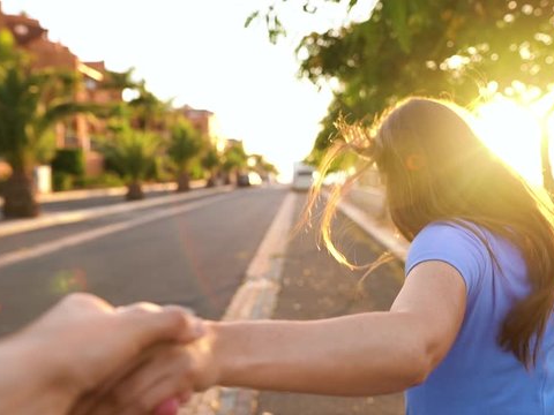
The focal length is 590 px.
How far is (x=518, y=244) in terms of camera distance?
1234 millimetres

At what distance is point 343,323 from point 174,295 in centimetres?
756

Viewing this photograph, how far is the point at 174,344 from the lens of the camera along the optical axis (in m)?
0.80

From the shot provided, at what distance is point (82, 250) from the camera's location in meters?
13.1

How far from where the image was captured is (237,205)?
31.8 metres

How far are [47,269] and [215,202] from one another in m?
24.8

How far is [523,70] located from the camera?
6.50 meters

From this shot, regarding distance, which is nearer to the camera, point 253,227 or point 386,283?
point 386,283

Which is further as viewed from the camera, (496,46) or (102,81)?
(102,81)

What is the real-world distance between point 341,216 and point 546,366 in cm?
2324

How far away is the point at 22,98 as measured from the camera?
66.3 feet

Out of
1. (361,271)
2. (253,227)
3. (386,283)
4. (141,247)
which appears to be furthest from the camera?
(253,227)

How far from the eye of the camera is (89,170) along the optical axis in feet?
183

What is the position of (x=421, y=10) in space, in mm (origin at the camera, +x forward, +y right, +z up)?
(2923, 717, 974)

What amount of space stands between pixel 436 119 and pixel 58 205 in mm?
29971

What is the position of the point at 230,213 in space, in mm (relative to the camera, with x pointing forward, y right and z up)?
(25565, -2007, -273)

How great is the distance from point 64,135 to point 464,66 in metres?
52.0

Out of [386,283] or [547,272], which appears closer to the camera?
[547,272]

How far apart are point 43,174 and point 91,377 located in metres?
42.2

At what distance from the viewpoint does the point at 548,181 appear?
610 centimetres

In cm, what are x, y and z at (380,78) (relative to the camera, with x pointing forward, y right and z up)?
(576, 101, 125)

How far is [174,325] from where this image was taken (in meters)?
0.77

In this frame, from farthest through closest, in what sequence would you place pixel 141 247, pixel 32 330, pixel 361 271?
pixel 141 247 > pixel 361 271 > pixel 32 330
